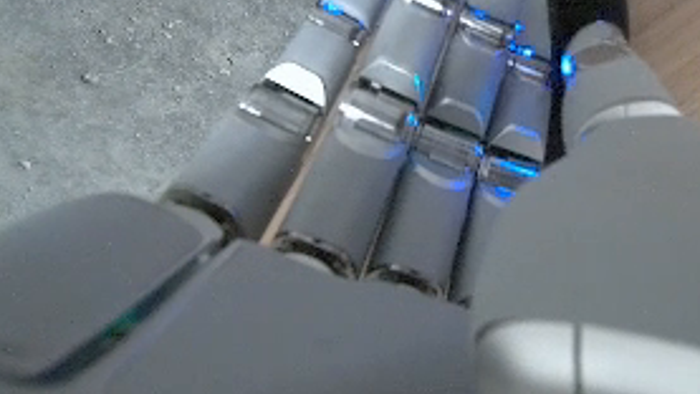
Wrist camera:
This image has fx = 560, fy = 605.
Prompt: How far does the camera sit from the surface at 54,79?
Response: It's 0.385 metres away.

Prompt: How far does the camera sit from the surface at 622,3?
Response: It's 0.154 metres away.

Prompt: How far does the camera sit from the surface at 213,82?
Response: It's 0.432 metres away.

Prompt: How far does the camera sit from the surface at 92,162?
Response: It's 0.375 metres away.

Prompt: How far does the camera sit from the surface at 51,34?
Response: It's 0.396 metres away.

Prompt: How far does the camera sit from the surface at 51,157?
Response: It's 0.367 metres away.

